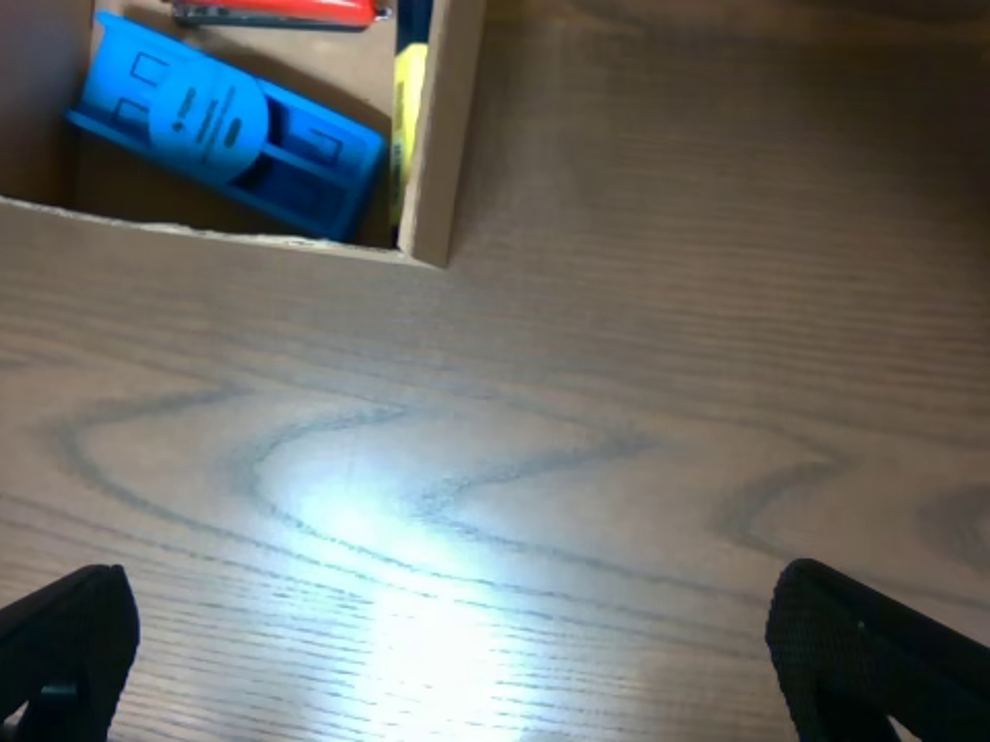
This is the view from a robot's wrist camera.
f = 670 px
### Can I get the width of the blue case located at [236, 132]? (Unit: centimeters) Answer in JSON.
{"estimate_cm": 5.0}

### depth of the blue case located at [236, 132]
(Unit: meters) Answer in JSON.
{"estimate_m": 0.285}

